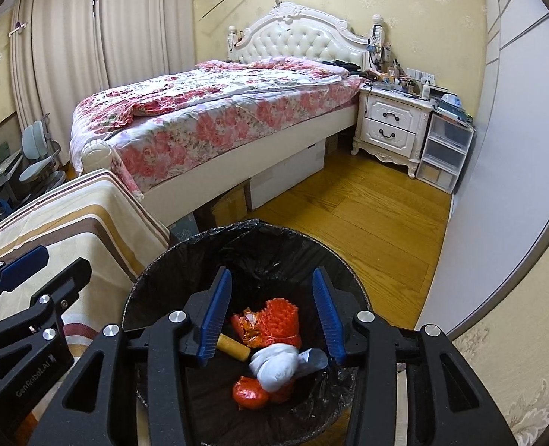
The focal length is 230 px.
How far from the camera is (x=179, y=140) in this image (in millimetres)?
648

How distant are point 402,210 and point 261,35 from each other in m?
2.249

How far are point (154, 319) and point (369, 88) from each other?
5.504ft

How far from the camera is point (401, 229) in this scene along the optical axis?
1068mm

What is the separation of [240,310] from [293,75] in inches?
47.20

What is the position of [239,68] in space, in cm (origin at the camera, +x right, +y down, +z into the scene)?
(-30.9, -136.1, 168.6)

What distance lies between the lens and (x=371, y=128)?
4.716ft

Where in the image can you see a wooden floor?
(365,218)

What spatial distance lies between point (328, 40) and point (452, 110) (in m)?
1.229

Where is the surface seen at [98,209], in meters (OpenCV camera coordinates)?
(-0.238, -0.017, 0.245)

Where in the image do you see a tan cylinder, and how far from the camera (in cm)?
(233,347), 24.4 cm

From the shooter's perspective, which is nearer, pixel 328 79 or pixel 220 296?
pixel 220 296

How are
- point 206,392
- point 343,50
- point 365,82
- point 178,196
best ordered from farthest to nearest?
1. point 343,50
2. point 365,82
3. point 178,196
4. point 206,392

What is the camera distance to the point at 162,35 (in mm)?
1894

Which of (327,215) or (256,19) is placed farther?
(256,19)

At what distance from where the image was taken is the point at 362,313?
7.7 cm

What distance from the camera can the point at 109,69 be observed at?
66.10 inches

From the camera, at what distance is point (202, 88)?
0.773 metres

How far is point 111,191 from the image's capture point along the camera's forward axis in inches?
11.55

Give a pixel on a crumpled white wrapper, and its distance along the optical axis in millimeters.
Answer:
(278, 367), 197 millimeters

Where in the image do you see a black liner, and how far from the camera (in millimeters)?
(153,289), 254 millimeters
